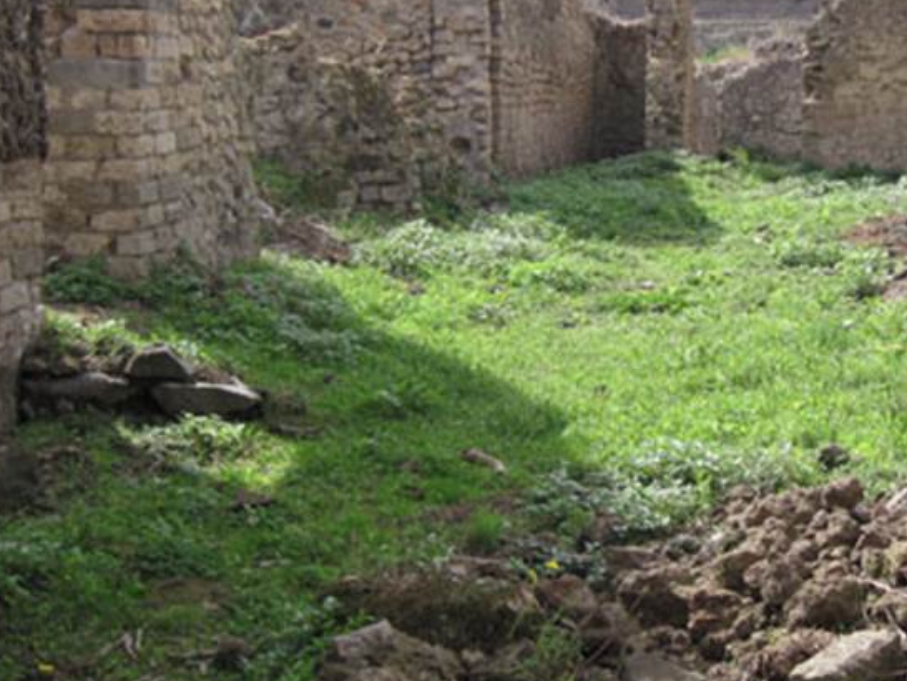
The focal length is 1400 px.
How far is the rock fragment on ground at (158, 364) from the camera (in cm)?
646.9
